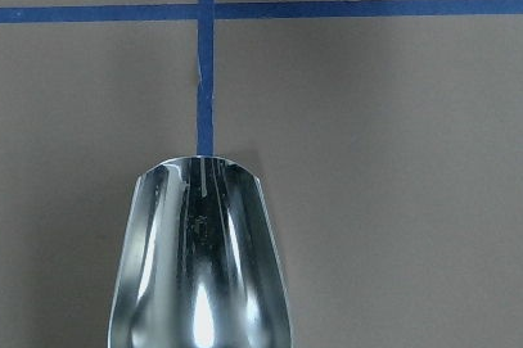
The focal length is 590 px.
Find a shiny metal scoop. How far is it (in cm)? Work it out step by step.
Pixel: (199, 324)
Opposite edges: (116, 288), (284, 288)
Size in the image = 284 − 116 = 168 px
Real size ≈ 9.5 cm
Distance = focal length × real size / size in the image = 590 × 9.5 / 168 = 33.4 cm
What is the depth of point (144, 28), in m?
0.371
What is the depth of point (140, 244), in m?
0.341
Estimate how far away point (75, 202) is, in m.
0.367
